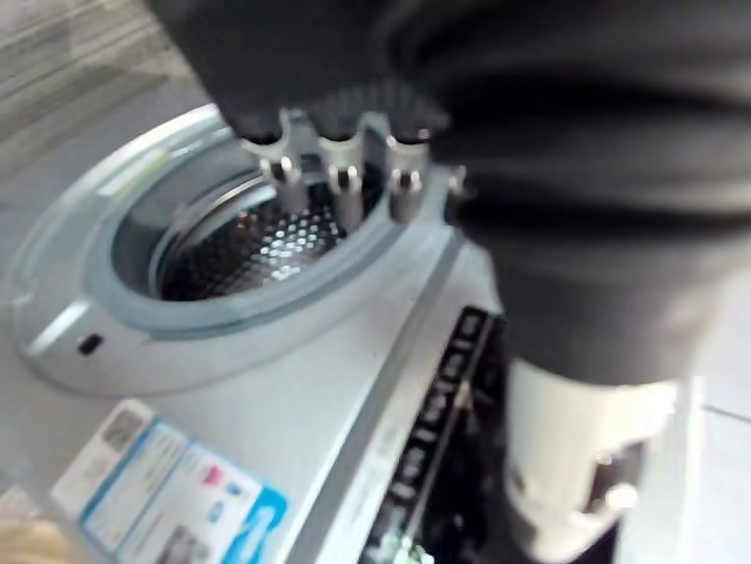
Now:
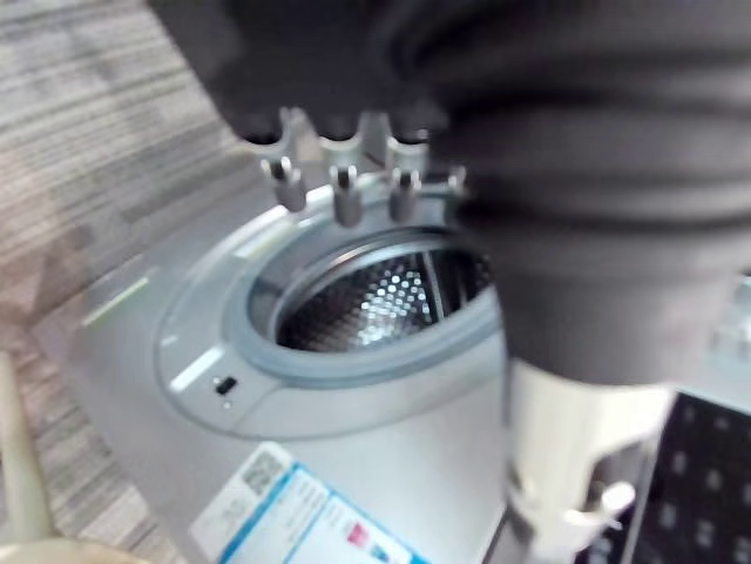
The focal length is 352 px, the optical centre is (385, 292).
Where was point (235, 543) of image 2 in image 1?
[95, 499]
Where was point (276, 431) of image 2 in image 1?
[142, 387]
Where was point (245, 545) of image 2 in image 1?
[106, 500]
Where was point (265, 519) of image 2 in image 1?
[126, 474]
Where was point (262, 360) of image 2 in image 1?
[128, 313]
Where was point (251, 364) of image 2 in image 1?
[117, 319]
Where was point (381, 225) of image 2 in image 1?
hidden
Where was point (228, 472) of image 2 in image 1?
[88, 433]
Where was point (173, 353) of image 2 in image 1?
[29, 312]
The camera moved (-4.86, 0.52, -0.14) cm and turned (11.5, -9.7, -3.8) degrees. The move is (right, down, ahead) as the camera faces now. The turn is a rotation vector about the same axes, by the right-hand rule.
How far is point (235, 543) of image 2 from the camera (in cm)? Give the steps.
Same point in image 1: (95, 499)
Lens distortion: small
Without the rotation = (95, 499) rotated by (-11.5, 9.7, 3.8) degrees = (138, 553)
Parallax in x = 138 - 235 = -97 px
Pixels from centre = 138 - 385 = -247 px
Depth = (focal length * move right - pixels from centre * move ahead) / parallax = (352 * (-4.86) - (-247) * (-0.14)) / (-97) = (-1710.72 - 34.58) / (-97) = -1745.3 / (-97) = 18.0 cm
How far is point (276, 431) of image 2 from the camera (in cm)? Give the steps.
Same point in image 1: (142, 387)
Lens distortion: small
Without the rotation = (142, 387) rotated by (-11.5, 9.7, 3.8) degrees = (201, 440)
Parallax in x = 201 - 276 = -75 px
Pixels from centre = 201 - 385 = -184 px
Depth = (focal length * move right - pixels from centre * move ahead) / parallax = (352 * (-4.86) - (-184) * (-0.14)) / (-75) = (-1710.72 - 25.76) / (-75) = -1736.48 / (-75) = 23.2 cm
